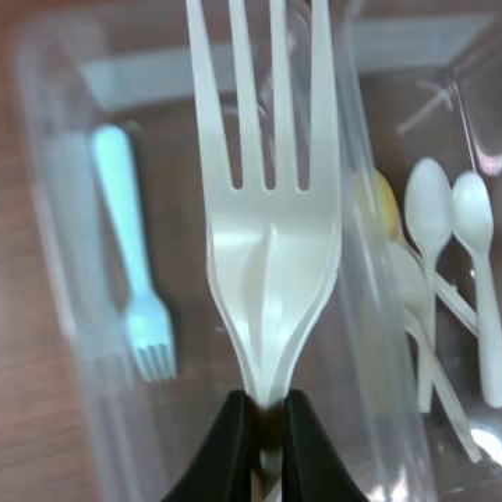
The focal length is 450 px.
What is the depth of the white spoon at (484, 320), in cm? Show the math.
Physical size ≈ 16.3 cm
Edge pixels: (467, 172), (495, 407)
Size in pixels = √((495 − 467)² + (407 − 172)²) = 237 px
Distance from the camera = focal length × physical size ÷ size in pixels = 450 × 16.3 ÷ 237 = 30.9 cm
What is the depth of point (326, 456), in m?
0.066
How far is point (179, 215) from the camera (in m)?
0.288
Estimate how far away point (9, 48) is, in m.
0.279
